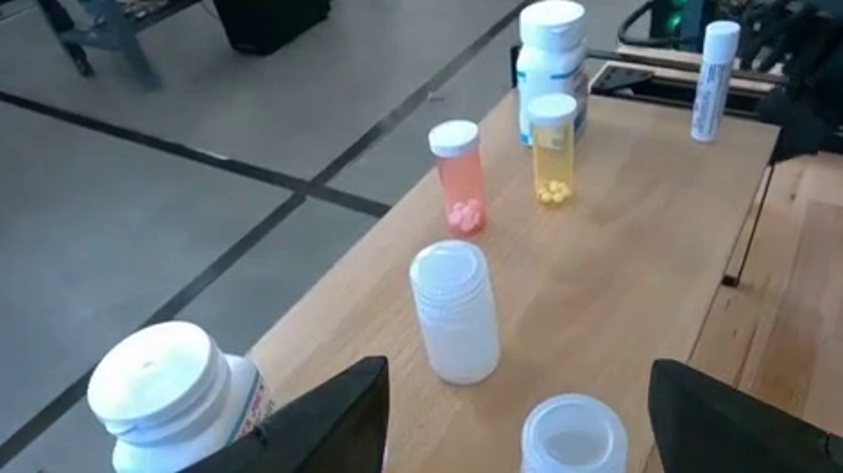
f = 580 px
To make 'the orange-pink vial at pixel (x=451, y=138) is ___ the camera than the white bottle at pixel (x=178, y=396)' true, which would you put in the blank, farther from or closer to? farther from
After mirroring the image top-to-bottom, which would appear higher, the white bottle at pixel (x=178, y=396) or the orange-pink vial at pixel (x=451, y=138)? the white bottle
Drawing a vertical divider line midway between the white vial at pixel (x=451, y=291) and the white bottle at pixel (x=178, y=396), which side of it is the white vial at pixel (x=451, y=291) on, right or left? right
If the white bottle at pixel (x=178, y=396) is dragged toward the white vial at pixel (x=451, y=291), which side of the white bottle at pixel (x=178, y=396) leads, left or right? right
